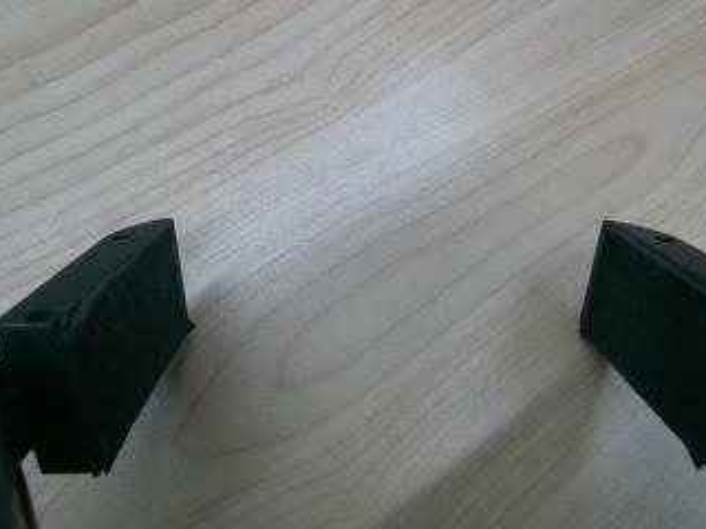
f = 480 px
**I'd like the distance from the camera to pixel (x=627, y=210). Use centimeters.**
11.1 cm

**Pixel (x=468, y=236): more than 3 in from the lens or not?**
yes

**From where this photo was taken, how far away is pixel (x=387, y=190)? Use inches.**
4.4 in

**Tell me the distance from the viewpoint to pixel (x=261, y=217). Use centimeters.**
11.0 cm

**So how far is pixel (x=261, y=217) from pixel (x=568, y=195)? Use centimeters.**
7.2 cm

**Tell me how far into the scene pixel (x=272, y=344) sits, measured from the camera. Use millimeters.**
99 mm

